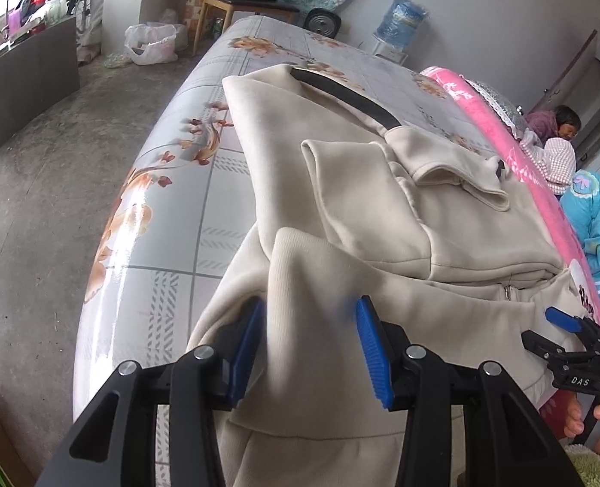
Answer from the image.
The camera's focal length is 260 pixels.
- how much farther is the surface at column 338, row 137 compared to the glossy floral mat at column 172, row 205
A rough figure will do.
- Something like 3 inches.
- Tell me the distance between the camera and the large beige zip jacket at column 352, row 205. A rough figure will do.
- About 7 inches.
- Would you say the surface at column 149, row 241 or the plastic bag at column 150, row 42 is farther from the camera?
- The plastic bag at column 150, row 42 is the farther one.
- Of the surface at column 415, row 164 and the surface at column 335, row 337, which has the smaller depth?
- The surface at column 335, row 337.
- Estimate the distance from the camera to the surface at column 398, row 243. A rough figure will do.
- Looks like 6 inches.
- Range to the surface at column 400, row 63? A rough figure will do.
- It's roughly 59 inches from the lens.
